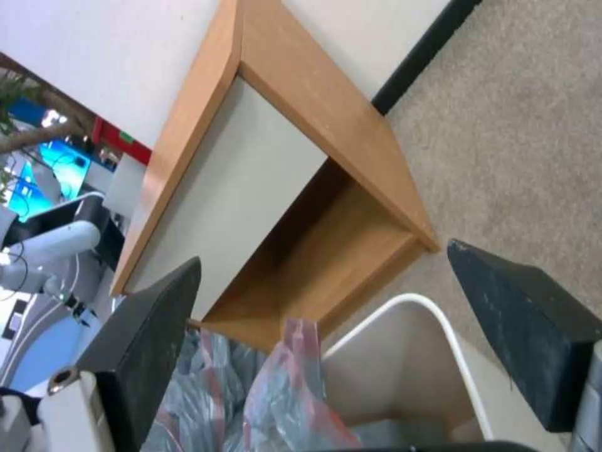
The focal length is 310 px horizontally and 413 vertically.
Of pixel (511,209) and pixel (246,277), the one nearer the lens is pixel (511,209).
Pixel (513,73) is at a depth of 58.6 cm.
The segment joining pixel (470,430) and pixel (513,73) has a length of 49.6 cm.
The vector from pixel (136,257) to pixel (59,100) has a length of 96.0 cm.
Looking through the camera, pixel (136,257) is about 47.0 cm away.
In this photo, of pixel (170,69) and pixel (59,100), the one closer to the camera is pixel (170,69).
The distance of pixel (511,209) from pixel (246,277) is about 55.6 cm.
